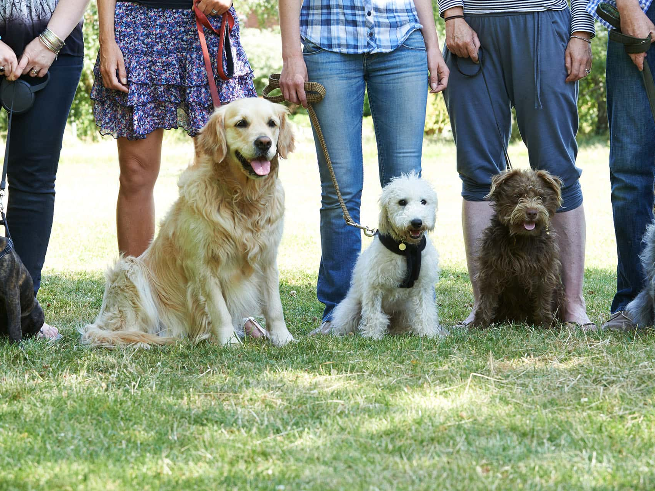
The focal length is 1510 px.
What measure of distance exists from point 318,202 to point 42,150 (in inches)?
670

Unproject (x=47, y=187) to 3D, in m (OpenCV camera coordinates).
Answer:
(-1.59, -0.33, 8.57)

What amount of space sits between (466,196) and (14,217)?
2.90 m

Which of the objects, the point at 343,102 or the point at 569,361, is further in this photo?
the point at 343,102

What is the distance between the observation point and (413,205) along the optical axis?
8455mm

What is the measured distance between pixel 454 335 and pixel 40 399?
3016 mm

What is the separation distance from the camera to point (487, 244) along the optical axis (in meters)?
9.02

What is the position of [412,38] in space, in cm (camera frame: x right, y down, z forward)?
(50, -123, 893)

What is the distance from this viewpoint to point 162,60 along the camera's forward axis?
8.91 metres

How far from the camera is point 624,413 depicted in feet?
18.7

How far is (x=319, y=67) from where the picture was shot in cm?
884

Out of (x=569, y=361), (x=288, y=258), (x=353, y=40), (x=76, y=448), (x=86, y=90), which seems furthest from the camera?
(x=86, y=90)

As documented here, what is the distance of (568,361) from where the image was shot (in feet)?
23.6

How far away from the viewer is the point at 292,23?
8.73 m

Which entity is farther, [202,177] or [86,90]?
[86,90]

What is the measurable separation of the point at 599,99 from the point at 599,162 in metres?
14.6

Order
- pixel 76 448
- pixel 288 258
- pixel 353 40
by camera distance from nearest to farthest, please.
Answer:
pixel 76 448, pixel 353 40, pixel 288 258

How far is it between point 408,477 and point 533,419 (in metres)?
1.02

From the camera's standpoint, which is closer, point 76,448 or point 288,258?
point 76,448

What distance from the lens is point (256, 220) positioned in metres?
8.29

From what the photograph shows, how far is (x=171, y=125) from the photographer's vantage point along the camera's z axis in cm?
913

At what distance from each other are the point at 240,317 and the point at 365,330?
0.74 m

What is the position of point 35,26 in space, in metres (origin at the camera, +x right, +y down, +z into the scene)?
(-1.58, -1.19, 8.17)
